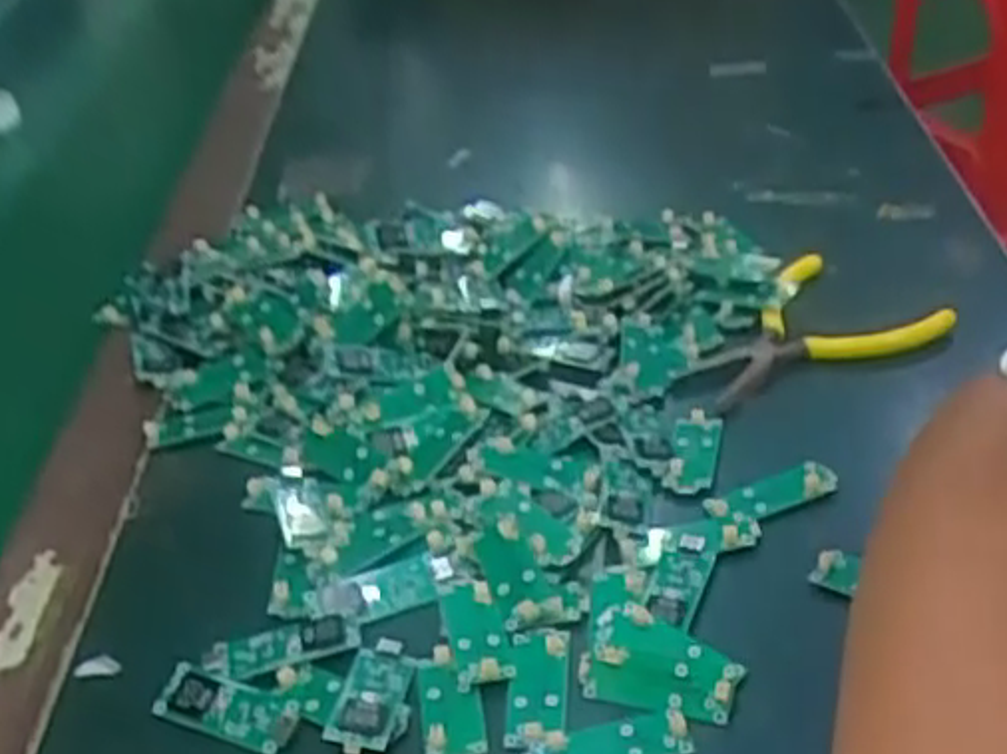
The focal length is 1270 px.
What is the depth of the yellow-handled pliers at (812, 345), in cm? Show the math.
Edge pixels: (712, 400), (956, 321)
True size across the line of sight ≈ 11.5 cm
Size in the image = √((956 - 712)² + (400 - 321)²) = 256 px
Distance = focal length · true size / size in the image = 1270 · 11.5 / 256 = 57.1 cm
